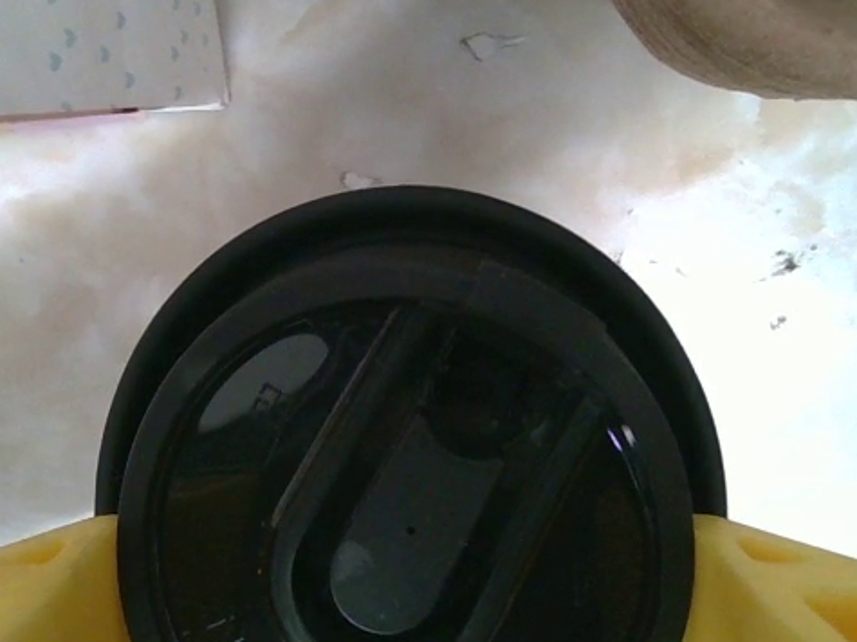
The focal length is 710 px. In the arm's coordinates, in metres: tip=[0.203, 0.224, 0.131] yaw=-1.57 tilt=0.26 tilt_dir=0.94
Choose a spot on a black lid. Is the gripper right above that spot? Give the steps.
Black lid: pixel (417, 478)
Where the gripper would land: (403, 555)
Offset right in the image ≈ 0.002 m
Offset up in the image ≈ 0.012 m
Image right, in the arm's axes = (cos(yaw), sin(yaw)) = (cos(-1.57), sin(-1.57)) = (0.001, -1.000)
Image up, in the arm's axes = (-sin(yaw), cos(yaw)) = (1.000, 0.001)
Move = offset right · image right + offset up · image up = 0.002 · (0.001, -1.000) + 0.012 · (1.000, 0.001) = (0.012, -0.002) m
Target = tip + move = (0.203, 0.224) + (0.012, -0.002) = (0.215, 0.222) m
Distance to move = √(0.012² + (-0.002)²) = 0.012 m
Lined up (within 0.02 m)? 0.012 < 0.02, so yes
